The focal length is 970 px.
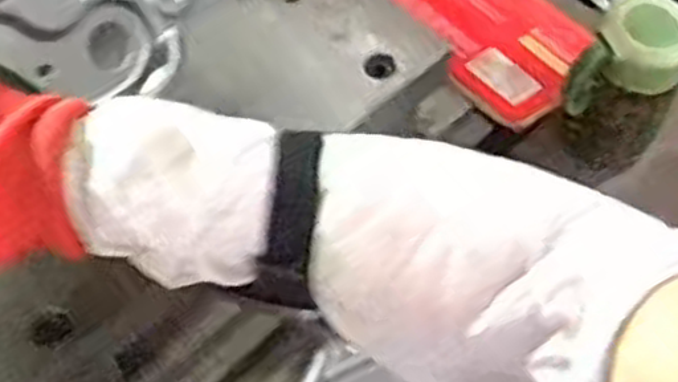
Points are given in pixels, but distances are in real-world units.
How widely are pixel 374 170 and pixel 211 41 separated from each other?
24.3 cm

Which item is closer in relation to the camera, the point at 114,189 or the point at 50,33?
the point at 114,189

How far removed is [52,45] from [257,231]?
16.7 centimetres

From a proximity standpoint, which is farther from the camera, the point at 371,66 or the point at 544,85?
the point at 544,85

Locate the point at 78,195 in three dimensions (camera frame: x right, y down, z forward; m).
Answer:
(-0.102, 0.002, 0.388)

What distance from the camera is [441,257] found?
37.6 centimetres

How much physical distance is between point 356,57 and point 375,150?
0.215 meters

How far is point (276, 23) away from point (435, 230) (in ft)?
0.902

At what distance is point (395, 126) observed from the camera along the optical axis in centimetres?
61.4

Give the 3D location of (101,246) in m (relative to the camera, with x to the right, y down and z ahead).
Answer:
(-0.094, 0.022, 0.394)

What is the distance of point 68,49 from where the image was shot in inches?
19.11

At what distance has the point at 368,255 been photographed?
14.98 inches

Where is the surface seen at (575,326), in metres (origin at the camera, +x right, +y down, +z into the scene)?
(0.087, 0.050, 0.356)

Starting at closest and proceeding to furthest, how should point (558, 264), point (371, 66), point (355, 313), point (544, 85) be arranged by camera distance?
point (558, 264)
point (355, 313)
point (371, 66)
point (544, 85)

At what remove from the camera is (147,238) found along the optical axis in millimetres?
385

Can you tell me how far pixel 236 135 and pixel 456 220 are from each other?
9.8cm

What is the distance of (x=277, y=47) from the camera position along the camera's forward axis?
611mm

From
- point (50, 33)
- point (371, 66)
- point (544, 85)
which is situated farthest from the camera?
point (544, 85)

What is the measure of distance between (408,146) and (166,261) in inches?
4.32

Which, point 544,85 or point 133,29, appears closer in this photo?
point 133,29

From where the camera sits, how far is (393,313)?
0.390 meters

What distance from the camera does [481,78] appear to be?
0.766 m

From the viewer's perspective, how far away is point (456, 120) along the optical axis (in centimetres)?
71.0
